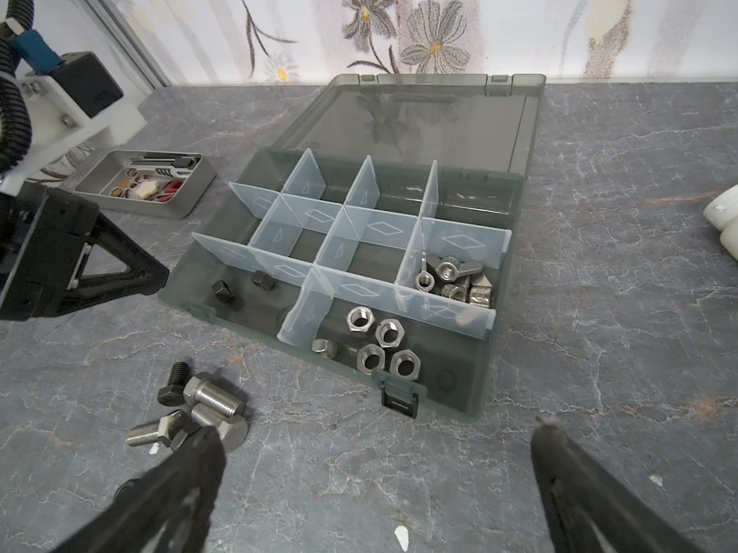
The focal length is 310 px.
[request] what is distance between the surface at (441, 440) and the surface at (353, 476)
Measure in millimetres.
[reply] Approx. 69 millimetres
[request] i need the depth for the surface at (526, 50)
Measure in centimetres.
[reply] Approx. 40.9 centimetres
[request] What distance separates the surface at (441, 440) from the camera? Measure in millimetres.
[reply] Approx. 231 millimetres
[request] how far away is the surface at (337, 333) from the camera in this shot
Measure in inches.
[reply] Approx. 11.3 inches
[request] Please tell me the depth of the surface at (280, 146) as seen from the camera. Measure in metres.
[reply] Approx. 0.418 metres
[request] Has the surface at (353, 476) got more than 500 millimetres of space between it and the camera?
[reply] No
